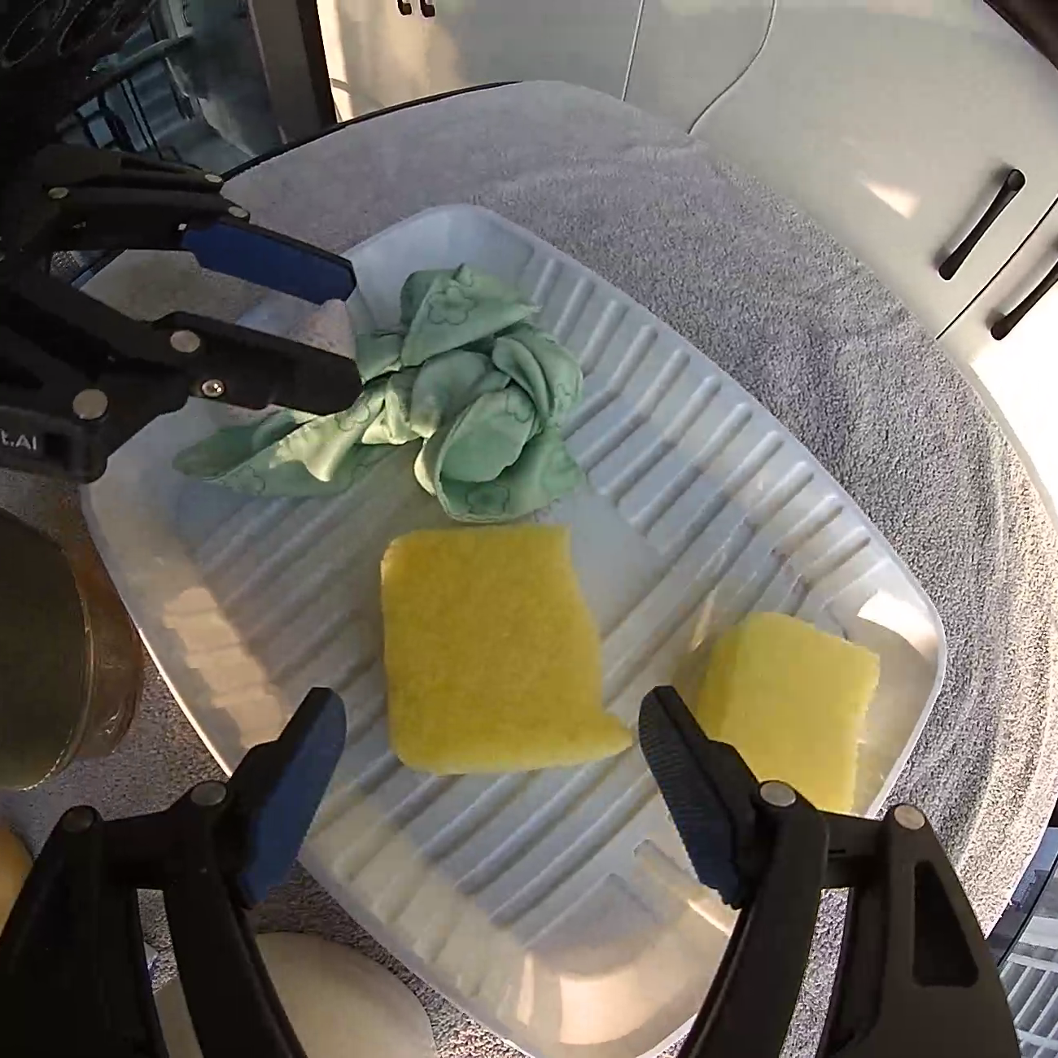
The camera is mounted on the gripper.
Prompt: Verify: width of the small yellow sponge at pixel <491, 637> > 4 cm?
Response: Yes

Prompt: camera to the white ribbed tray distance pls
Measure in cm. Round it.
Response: 12

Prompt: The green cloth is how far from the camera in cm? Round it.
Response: 13

